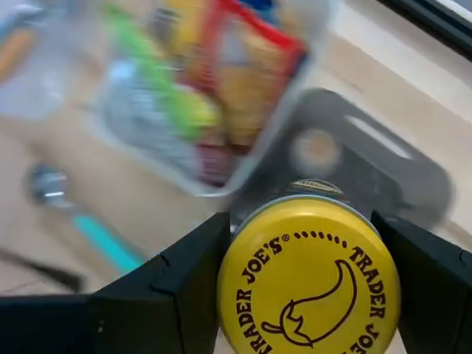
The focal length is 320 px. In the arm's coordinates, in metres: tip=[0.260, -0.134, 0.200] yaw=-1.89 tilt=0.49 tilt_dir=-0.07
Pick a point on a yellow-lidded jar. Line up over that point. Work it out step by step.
Yellow-lidded jar: pixel (307, 278)
Where the gripper would land: (307, 229)
Gap right in the picture ≈ 0.001 m
Gap up in the picture ≈ -0.010 m
Picture right, in the arm's axes = (cos(yaw), sin(yaw)) = (cos(-1.89), sin(-1.89)) = (-0.314, -0.949)
Picture up, in the arm's axes = (-sin(yaw), cos(yaw)) = (0.949, -0.314)
Move = gap right × picture right + gap up × picture up = 0.001 × (-0.314, -0.949) + (-0.010) × (0.949, -0.314) = (-0.010, 0.002) m
New position = tip + move = (0.260, -0.134) + (-0.010, 0.002) = (0.250, -0.132) m
Length of the move = √((-0.010)² + 0.002²) = 0.010 m
Lined up before the move (within 0.02 m)? 0.010 < 0.02, so yes
